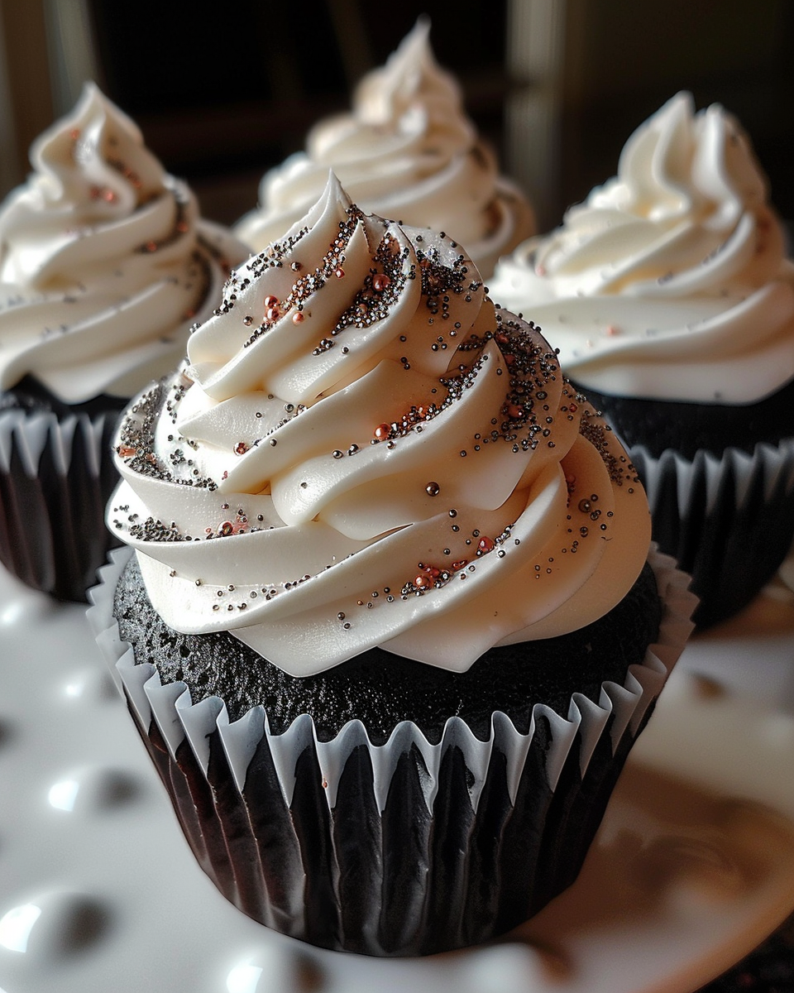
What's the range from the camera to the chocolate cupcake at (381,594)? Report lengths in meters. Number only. 0.175
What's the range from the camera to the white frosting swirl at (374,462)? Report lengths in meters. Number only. 0.173
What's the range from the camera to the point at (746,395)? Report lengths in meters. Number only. 0.245
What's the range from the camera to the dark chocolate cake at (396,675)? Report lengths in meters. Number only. 0.177
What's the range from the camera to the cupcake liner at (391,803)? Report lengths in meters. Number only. 0.179
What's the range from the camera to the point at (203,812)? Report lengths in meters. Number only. 0.192
